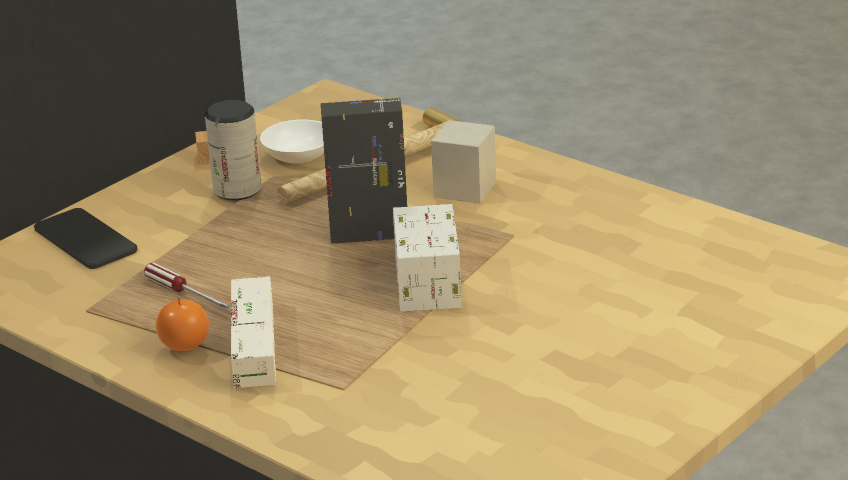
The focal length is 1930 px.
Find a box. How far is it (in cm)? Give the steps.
Pixel: (252, 333)
Endpoints: (231, 333), (273, 331)
Apparent size = √((273 − 231)² + (333 − 331)²) = 42 px
Actual size ≈ 4.8 cm
Depth = focal length × actual size / apparent size = 1930 × 4.8 / 42 = 220.6 cm
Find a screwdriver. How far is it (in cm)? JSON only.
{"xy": [174, 282], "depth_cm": 237.9}
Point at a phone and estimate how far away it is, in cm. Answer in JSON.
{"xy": [85, 238], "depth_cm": 250.9}
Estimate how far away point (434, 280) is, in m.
2.307
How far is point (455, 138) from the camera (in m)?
2.547
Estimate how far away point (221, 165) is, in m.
2.571
